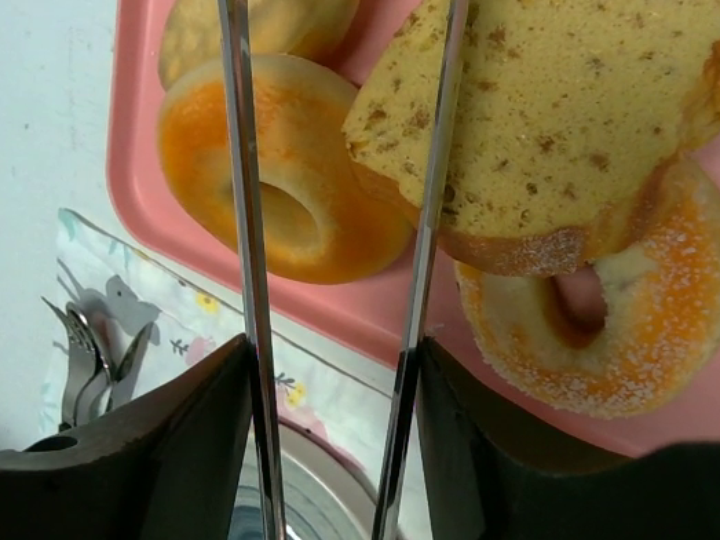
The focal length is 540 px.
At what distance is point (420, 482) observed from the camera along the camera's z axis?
238mm

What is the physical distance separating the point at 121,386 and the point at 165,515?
0.892ft

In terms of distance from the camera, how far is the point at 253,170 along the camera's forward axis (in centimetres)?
14.2

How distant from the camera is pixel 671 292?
146 mm

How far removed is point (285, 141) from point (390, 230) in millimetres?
47

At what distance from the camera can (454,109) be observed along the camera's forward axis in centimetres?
13.7

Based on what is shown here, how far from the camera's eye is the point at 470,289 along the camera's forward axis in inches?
7.09

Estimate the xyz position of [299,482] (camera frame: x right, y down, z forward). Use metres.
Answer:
(-0.030, 0.106, 0.264)

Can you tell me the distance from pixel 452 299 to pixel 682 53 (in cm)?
11.7

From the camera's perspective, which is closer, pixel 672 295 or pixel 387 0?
pixel 672 295

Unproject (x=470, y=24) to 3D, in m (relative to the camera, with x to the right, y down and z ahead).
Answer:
(0.028, -0.062, 0.139)

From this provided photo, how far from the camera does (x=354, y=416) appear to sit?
0.249 m

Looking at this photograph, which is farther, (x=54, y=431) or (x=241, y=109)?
(x=54, y=431)

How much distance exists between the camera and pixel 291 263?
0.199 meters

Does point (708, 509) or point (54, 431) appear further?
point (54, 431)

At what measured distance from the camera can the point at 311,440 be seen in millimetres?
261

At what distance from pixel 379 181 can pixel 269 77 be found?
0.162 ft

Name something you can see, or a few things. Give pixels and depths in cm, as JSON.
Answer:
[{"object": "brown-flecked bread chunk", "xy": [578, 88], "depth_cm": 12.7}, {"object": "orange donut", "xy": [333, 132], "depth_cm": 16.6}, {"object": "sugared donut", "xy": [689, 281], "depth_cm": 14.4}]
